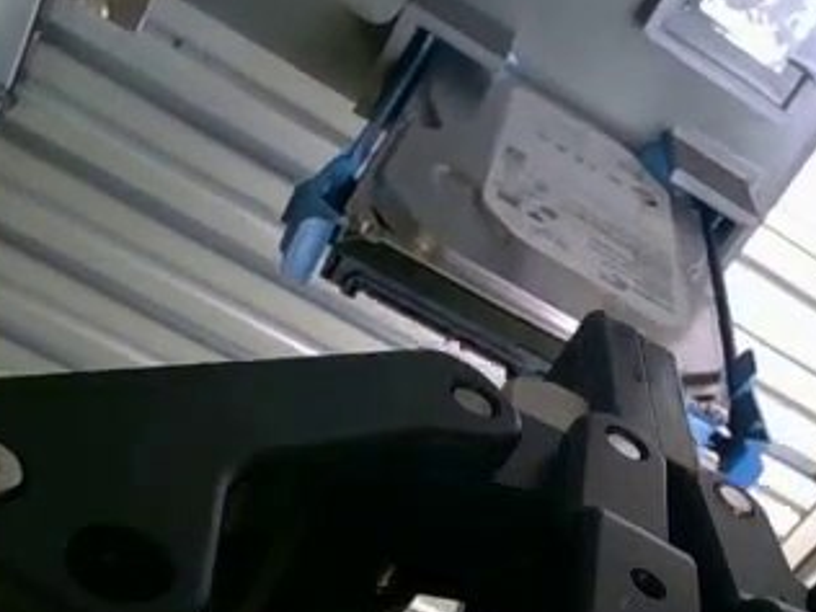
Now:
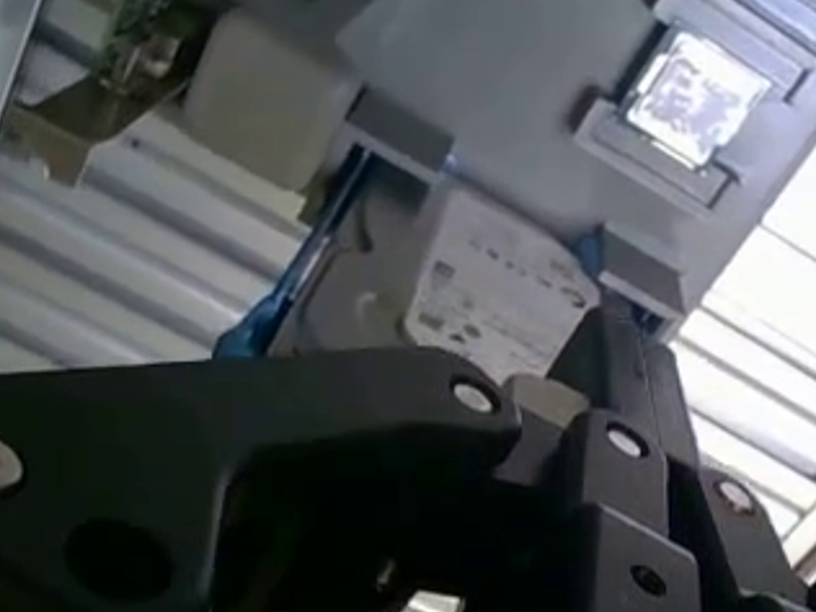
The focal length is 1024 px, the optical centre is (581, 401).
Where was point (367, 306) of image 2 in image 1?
[443, 176]
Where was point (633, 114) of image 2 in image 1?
[708, 3]
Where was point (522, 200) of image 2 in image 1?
[586, 102]
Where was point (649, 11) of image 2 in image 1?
out of view
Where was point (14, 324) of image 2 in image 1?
[40, 240]
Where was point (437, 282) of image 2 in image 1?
[510, 165]
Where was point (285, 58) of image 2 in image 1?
out of view
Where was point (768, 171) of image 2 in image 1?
out of view
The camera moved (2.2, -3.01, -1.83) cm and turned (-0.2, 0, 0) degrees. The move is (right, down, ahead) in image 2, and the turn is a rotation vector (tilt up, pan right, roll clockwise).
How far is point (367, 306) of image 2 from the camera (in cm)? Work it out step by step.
Same point in image 1: (443, 176)
Lens distortion: small
Without the rotation = (443, 176) rotated by (0.2, 0, 0) degrees = (443, 172)
Parallax in y = 172 − 306 = -134 px
Pixels from centre = 172 − 401 = -229 px
Depth = (focal length × move down − pixels from centre × move ahead) / parallax = (1024 × (-3.01) − (-229) × (-1.83)) / (-134) = (-3082.24 − 419.07) / (-134) = -3501.31 / (-134) = 26.1 cm
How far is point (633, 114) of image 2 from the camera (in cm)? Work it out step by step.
Same point in image 1: (708, 3)
Lens distortion: small
Without the rotation = (708, 3) rotated by (0.2, 0, 0) degrees = (708, -1)
Parallax in y = -1 − 114 = -115 px
Pixels from centre = -1 − 401 = -402 px
Depth = (focal length × move down − pixels from centre × move ahead) / parallax = (1024 × (-3.01) − (-402) × (-1.83)) / (-115) = (-3082.24 − 735.66) / (-115) = -3817.9 / (-115) = 33.2 cm
